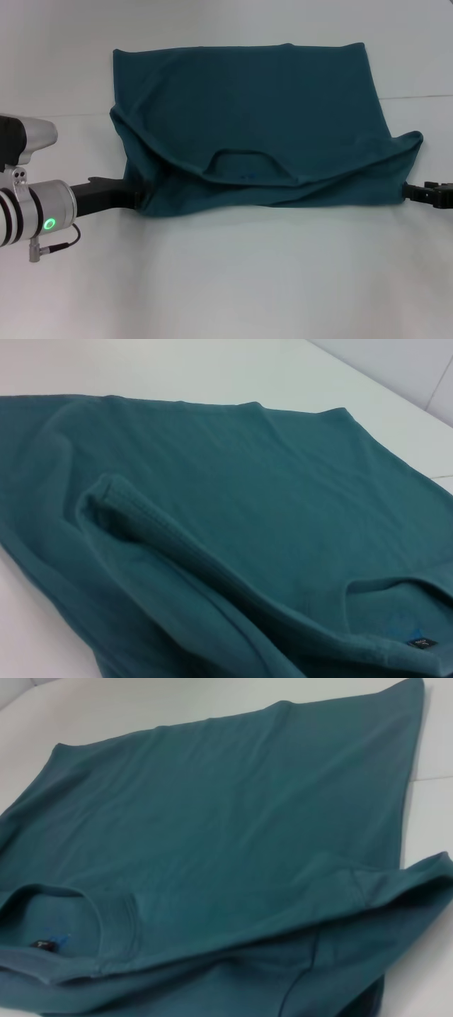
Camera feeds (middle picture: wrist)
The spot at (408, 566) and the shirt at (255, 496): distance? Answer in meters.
Approximately 0.144 meters.
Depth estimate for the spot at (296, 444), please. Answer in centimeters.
That's 55.8 centimeters.
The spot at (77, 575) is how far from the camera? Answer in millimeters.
That's 290 millimeters.
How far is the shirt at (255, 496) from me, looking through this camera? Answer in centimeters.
Its depth is about 43.4 centimeters.
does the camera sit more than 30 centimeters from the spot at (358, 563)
yes
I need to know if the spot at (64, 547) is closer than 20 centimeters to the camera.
no
